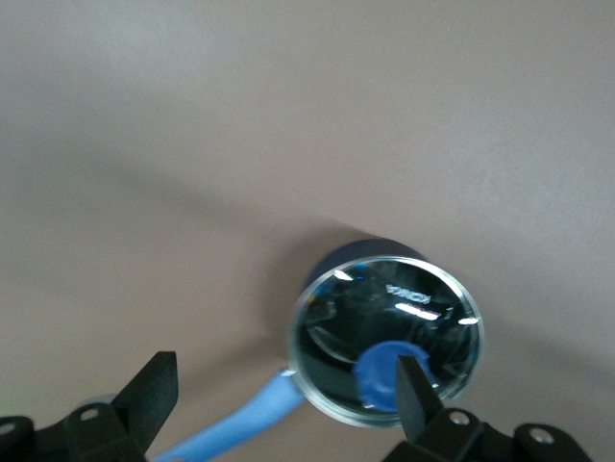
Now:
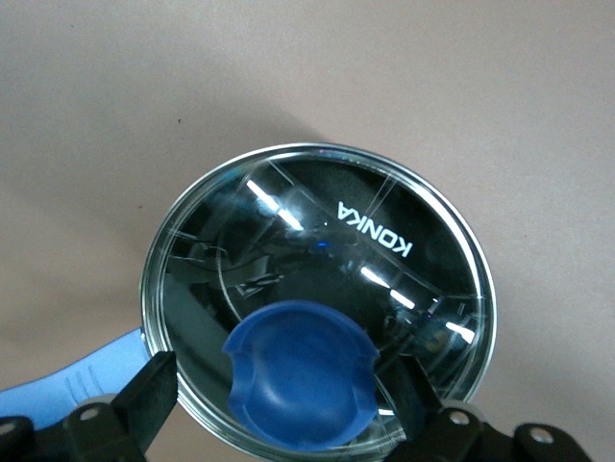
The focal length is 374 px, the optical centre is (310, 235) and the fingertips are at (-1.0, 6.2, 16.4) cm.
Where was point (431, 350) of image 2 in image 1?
[451, 341]
